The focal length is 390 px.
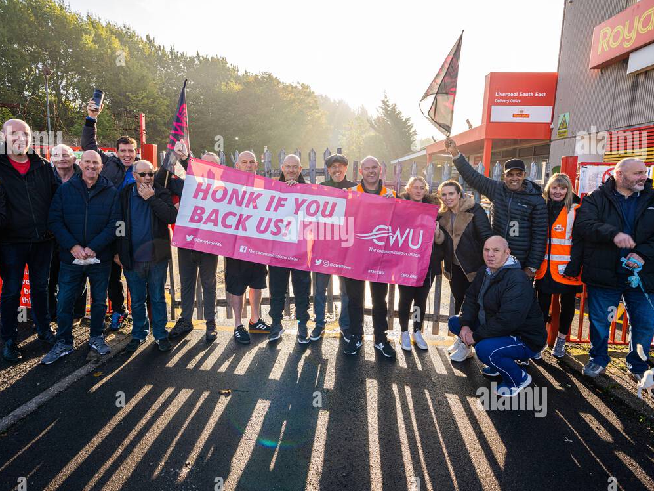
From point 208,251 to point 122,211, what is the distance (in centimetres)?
107

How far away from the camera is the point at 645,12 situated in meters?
13.5

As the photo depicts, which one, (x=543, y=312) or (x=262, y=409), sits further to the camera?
(x=543, y=312)

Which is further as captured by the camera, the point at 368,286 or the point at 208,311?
the point at 368,286

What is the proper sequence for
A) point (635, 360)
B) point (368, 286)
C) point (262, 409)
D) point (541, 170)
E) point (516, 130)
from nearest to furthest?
1. point (262, 409)
2. point (635, 360)
3. point (541, 170)
4. point (368, 286)
5. point (516, 130)

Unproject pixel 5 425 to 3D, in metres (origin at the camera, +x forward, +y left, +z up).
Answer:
(3.19, 2.70, -1.51)

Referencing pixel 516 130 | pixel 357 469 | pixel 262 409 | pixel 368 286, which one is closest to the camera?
pixel 357 469

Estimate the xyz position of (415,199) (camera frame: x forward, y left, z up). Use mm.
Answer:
(4831, -1073, 558)

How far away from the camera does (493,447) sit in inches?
123

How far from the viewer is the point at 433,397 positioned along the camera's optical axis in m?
3.87

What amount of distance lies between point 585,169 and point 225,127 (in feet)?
136

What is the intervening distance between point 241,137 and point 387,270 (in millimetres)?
41008

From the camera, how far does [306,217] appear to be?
4898mm

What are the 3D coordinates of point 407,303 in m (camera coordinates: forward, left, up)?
(4.87, -1.00, -0.72)

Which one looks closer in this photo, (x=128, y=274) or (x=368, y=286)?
(x=128, y=274)

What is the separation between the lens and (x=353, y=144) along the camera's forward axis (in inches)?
2432

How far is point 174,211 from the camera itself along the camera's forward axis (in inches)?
182

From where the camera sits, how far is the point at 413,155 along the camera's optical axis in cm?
3456

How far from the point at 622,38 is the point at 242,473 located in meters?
18.8

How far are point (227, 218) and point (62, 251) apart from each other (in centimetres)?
185

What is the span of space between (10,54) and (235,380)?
142ft

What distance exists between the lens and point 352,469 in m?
2.80

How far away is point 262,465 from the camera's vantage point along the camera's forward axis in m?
2.83
